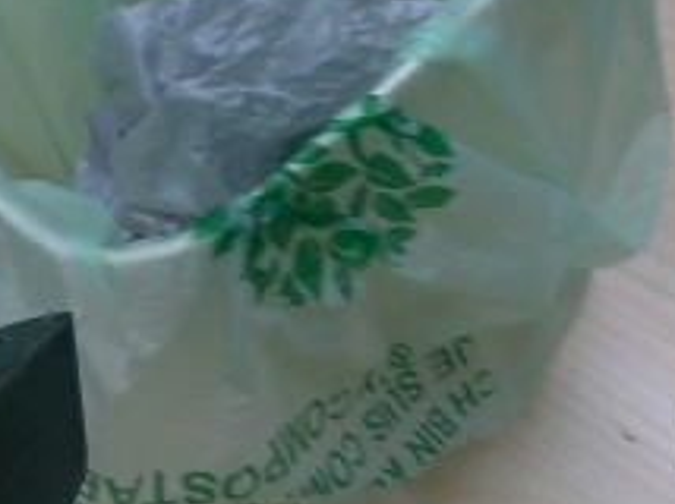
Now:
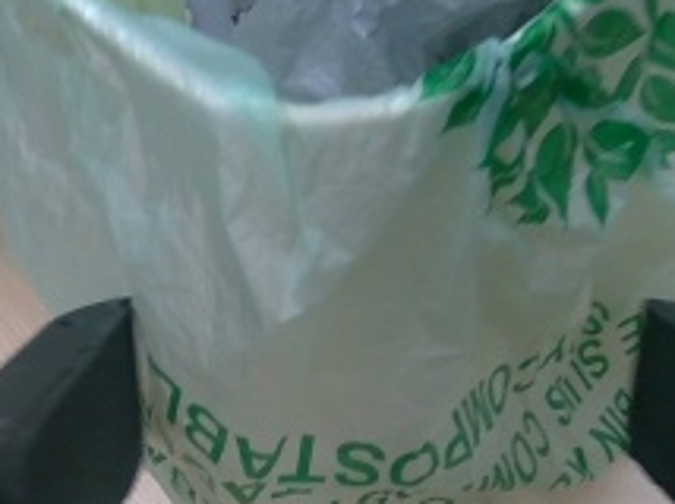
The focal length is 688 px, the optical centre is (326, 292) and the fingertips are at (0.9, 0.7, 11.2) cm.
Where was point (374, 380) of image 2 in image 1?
[196, 423]
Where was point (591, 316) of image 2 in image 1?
[397, 354]
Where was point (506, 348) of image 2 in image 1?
[311, 389]
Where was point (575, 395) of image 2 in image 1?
[393, 416]
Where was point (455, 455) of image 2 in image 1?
[273, 473]
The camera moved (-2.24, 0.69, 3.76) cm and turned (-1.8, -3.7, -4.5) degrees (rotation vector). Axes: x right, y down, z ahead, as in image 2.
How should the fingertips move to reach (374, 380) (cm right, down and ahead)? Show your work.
Match in image 1: (196, 423)
Lens distortion: small
Without the rotation = (196, 423) rotated by (1.8, 3.7, 4.5) degrees = (233, 391)
Shift in x = 233 - 374 = -141 px
Pixels from centre = 233 - 326 = -93 px
Depth = (focal length * move right - pixels from centre * move ahead) / shift = (688 * (-2.24) - (-93) * 3.76) / (-141) = (-1541.12 - (-349.68)) / (-141) = -1191.44 / (-141) = 8.4 cm
Right of the camera = (x - centre x) * depth / focal length = (374 - 326) * 8.4 / 688 = 0.6 cm
Down from the camera = (y - centre y) * depth / focal length = (380 - 292) * 8.4 / 688 = 1.1 cm
From the fingertips = (right, down, depth) - fingertips = (0.6, 1.1, 8.4) - (0.9, 0.7, 11.2) = (-0.3, 0.4, -2.8) cm
Is that point where the fingertips would close? maybe
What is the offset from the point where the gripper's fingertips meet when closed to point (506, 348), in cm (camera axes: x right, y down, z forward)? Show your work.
Match in image 1: (311, 389)
Lens distortion: small
Without the rotation = (311, 389) rotated by (1.8, 3.7, 4.5) degrees = (349, 367)
Shift in x = 349 - 506 = -157 px
Pixels from centre = 349 - 326 = 23 px
Depth = (focal length * move right - pixels from centre * move ahead) / shift = (688 * (-2.24) - 23 * 3.76) / (-157) = (-1541.12 - 86.48) / (-157) = -1627.6 / (-157) = 10.4 cm
Right of the camera = (x - centre x) * depth / focal length = (506 - 326) * 10.4 / 688 = 2.7 cm
Down from the camera = (y - centre y) * depth / focal length = (348 - 292) * 10.4 / 688 = 0.8 cm
From the fingertips = (right, down, depth) - fingertips = (2.7, 0.8, 10.4) - (0.9, 0.7, 11.2) = (1.8, 0.1, -0.8) cm
Is that point where the fingertips would close? yes
